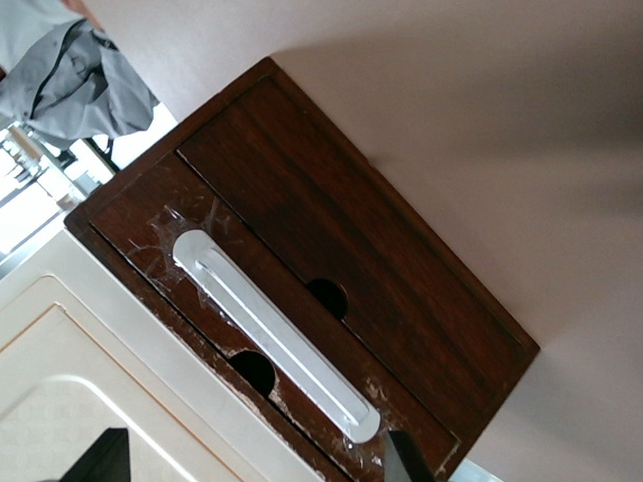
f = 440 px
longest extent of the long white bar handle at column 273, row 331: 210 millimeters
camera range to the long white bar handle at column 273, row 331: 293 millimeters
